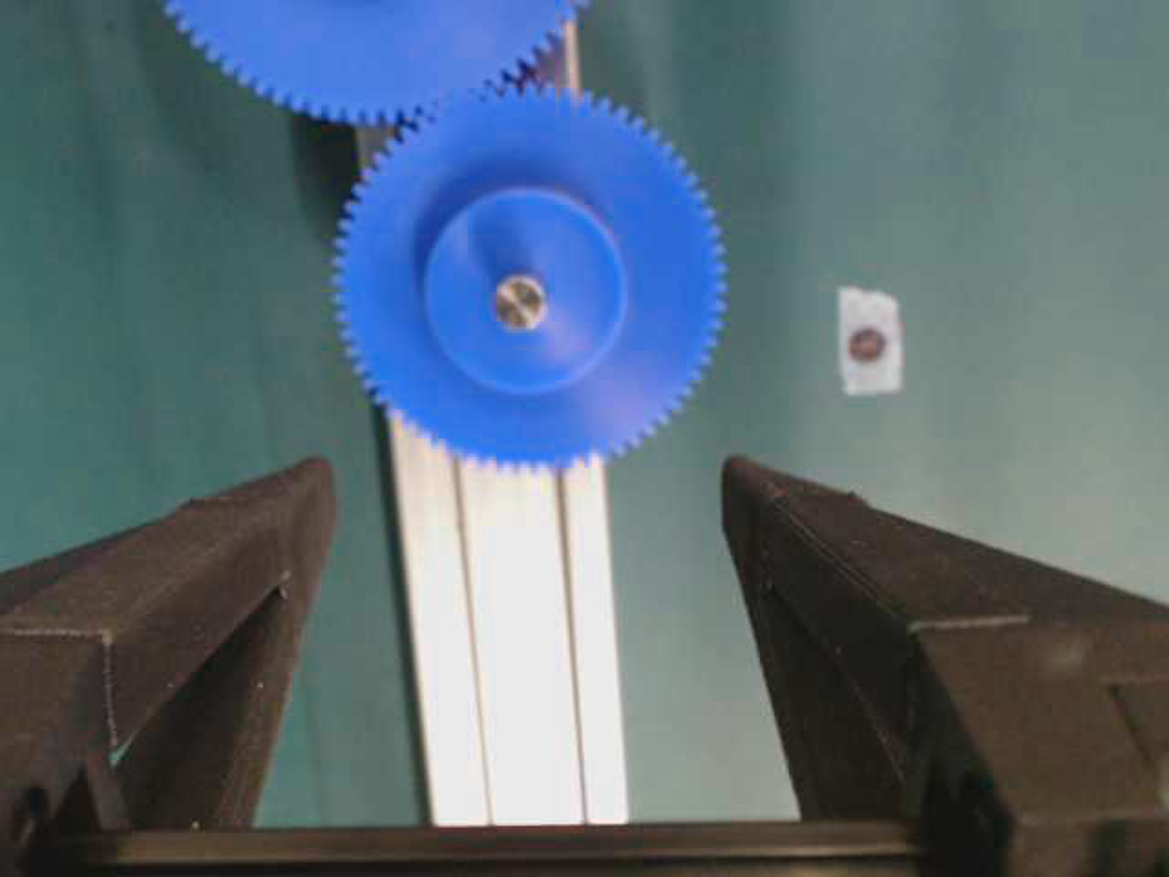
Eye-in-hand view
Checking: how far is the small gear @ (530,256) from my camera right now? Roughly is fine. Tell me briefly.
It's about 11 inches away.
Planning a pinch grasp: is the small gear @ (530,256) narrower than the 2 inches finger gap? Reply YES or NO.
NO
